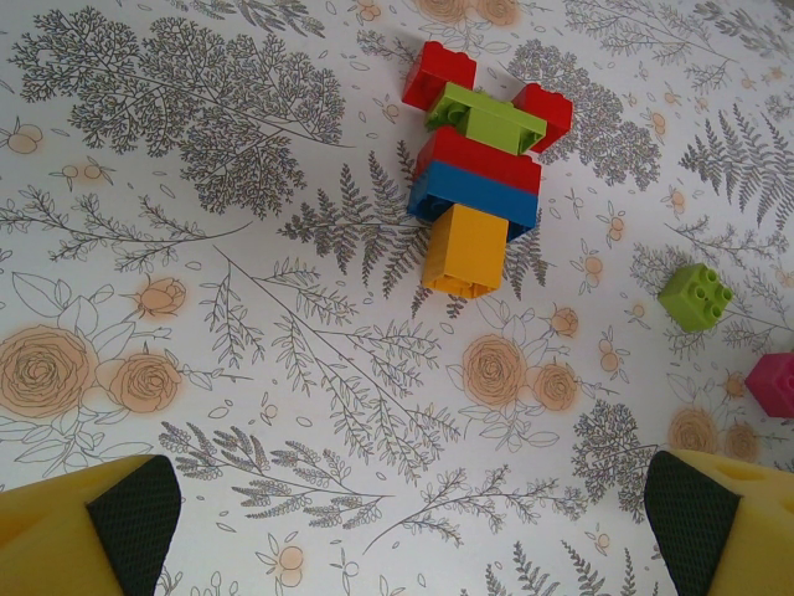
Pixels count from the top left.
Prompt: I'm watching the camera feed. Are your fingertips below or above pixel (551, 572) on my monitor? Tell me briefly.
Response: The fingertips appear above pixel (551, 572) in the picture.

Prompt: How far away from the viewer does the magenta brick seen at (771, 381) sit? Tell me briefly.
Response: About 31.2 cm from the camera.

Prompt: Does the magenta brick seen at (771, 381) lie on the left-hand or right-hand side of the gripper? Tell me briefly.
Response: Right, judging by the image.

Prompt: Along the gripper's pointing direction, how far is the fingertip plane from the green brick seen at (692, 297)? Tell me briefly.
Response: 20.1 cm more.

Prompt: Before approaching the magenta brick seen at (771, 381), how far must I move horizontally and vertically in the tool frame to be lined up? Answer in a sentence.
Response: It's 23.9 cm right and 11.3 cm down in the gripper's frame.

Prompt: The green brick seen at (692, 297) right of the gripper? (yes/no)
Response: yes

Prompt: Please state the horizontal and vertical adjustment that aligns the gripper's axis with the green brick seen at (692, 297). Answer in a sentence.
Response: In the end effector's frame, pointing the fingers straight at the green brick seen at (692, 297) calls for a shift of 18.0 cm right and 5.8 cm down.

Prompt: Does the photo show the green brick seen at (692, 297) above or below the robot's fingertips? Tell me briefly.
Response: In the photo, the green brick seen at (692, 297) is above the robot's fingertips.

